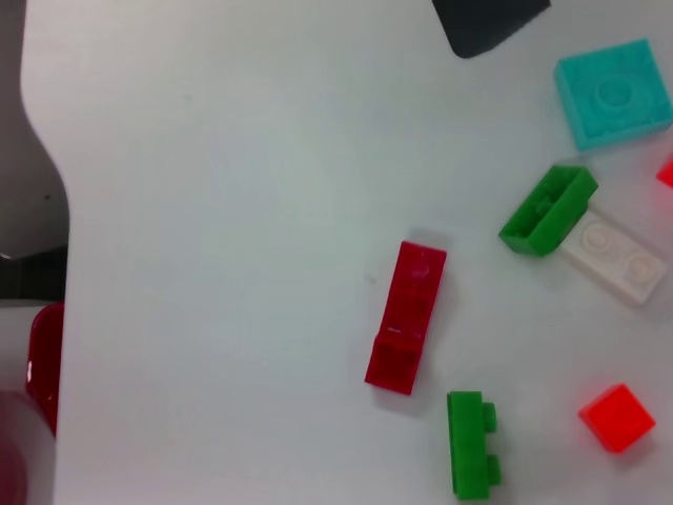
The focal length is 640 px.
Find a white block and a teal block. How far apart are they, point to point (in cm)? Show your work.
White block: at (613, 256), depth ≈ 20.9 cm
Teal block: at (613, 91), depth ≈ 22.0 cm
Difference across the image ≈ 5.7 cm
Depth difference = 22.0 - 20.9 = 1.1 cm
Total distance = sqrt(difference across the image^2 + depth difference^2) = sqrt(5.7^2 + 1.1^2) = 5.8 cm
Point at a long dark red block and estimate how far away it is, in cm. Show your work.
Location: (406, 317)
Edges: (387, 389), (424, 247)
Apparent size = sqrt((424 - 387)^2 + (389 - 247)^2) = 147 px
Actual size ≈ 4.9 cm
Depth = focal length * actual size / apparent size = 640 * 4.9 / 147 = 21.3 cm
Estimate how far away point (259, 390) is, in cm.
21.7
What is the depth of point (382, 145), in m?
0.234
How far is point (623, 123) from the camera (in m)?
0.217
